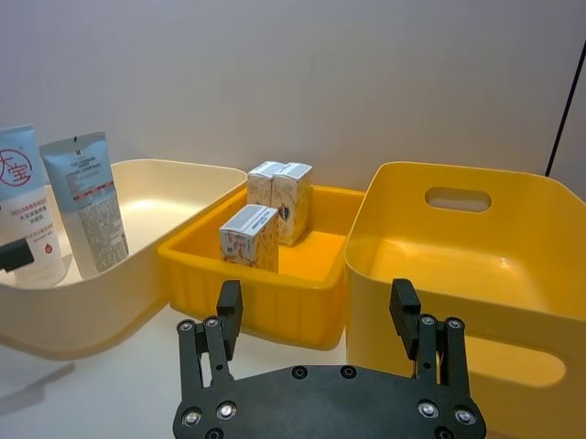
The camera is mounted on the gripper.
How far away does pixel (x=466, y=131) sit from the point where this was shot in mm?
436 mm, roughly.
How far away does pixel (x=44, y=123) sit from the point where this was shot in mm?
679 mm, roughly.
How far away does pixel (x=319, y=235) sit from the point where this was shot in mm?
525 mm, roughly.
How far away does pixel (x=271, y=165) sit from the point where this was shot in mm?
496 mm, roughly.
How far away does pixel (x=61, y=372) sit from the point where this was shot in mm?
304 mm, roughly.
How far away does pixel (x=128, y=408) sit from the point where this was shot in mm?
276 mm, roughly.
